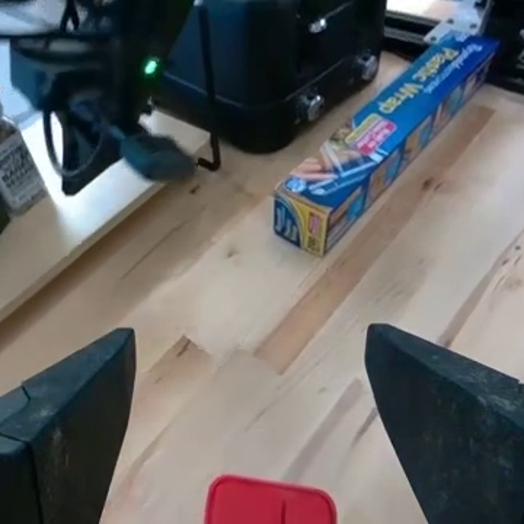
[request] how far forward must the claw go to be level with the red tin near (x=271, y=499)
Tell me briefly.
[reply] 8.8 cm more.
[request] what sideways move puts the gripper in line with the red tin near (x=271, y=499)? Tell me briefly.
[reply] About 2.5 cm to the right, I think.
[request] I'd like to know the vertical offset, gripper frame, from my fingers' line to the red tin near (x=271, y=499). Tell me briefly.
[reply] Just 13.9 cm down.
